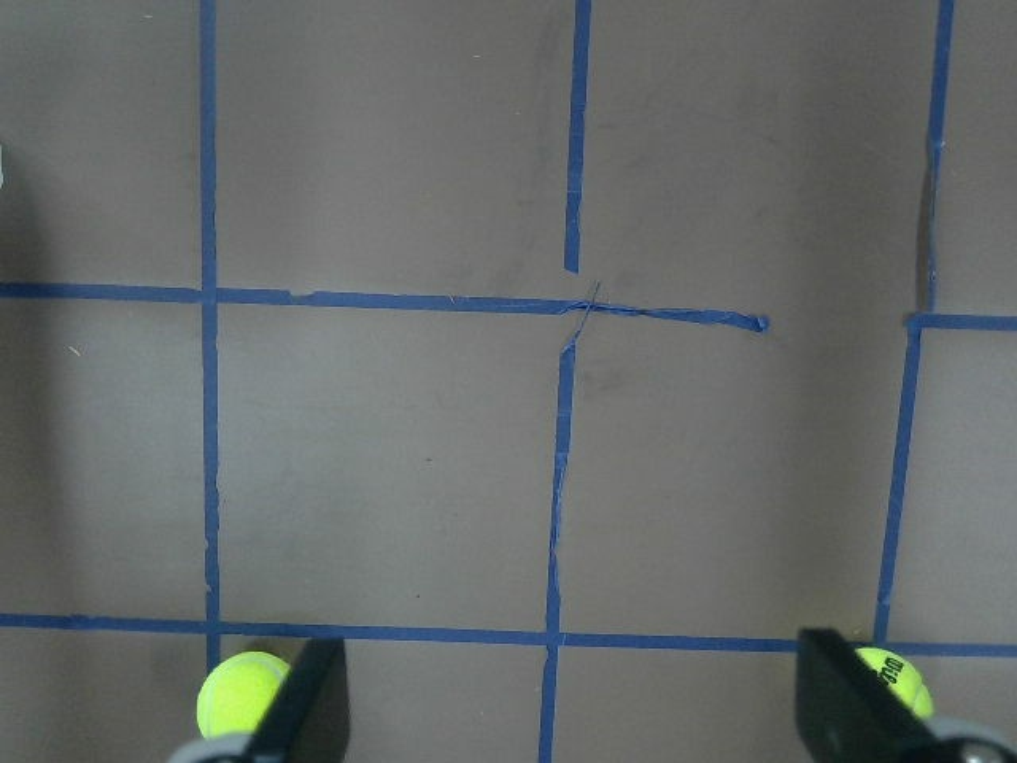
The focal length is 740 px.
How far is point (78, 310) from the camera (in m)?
0.499
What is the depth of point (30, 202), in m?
0.490
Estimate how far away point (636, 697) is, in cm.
54.1
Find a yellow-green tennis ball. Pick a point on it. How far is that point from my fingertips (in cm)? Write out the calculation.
Where the fingertips would meet: at (566, 649), depth ~ 16.0 cm
Yellow-green tennis ball: at (895, 671), depth ~ 49.9 cm
Forward = object depth - fingertip depth = 49.9 - 16.0 = 33.9 cm
Right of the fingertips ~ 24.9 cm
Down from the fingertips ~ 13.7 cm
Straight-line distance = sqrt(forward**2 + right**2 + down**2) = sqrt(33.9**2 + 24.9**2 + 13.7**2) = 44.2 cm
